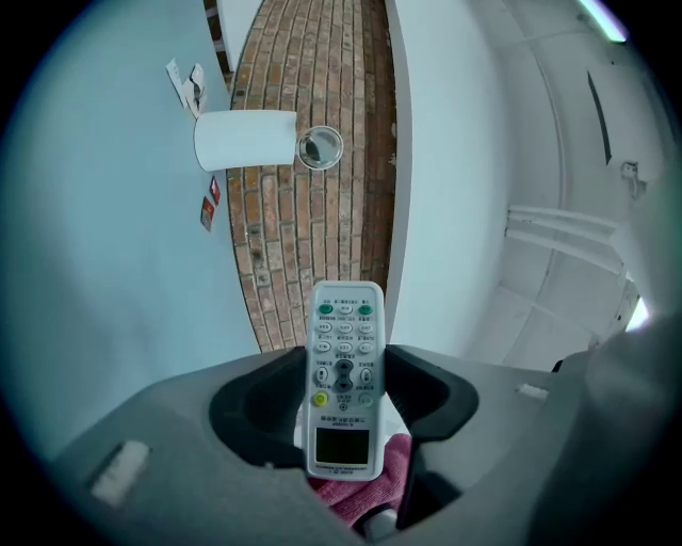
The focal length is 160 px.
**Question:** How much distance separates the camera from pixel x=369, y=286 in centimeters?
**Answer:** 10.0 centimeters

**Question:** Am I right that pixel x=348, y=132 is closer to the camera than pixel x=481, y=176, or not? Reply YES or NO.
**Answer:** YES

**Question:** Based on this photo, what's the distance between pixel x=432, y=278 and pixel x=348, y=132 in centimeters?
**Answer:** 79.1 centimeters

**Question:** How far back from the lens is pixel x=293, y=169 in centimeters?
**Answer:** 50.0 centimeters

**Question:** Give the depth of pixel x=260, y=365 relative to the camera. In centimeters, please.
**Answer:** 5.9 centimeters

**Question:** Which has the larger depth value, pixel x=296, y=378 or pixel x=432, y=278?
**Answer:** pixel x=432, y=278

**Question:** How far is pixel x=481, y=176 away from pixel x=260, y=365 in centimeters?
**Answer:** 128.1 centimeters

